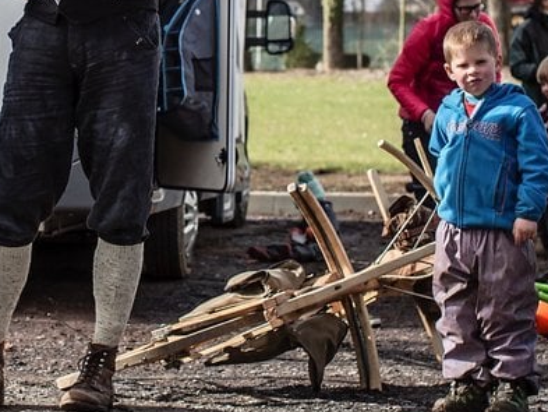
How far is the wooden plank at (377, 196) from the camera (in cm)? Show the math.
Endpoints: (368, 169), (388, 226)
True size ≈ 24.8 cm
Apparent size = sqrt((388 - 368)^2 + (226 - 169)^2) = 60 px
Focal length ≈ 1710 px
Distance from the camera = focal length * true size / apparent size = 1710 * 24.8 / 60 = 706.8 cm
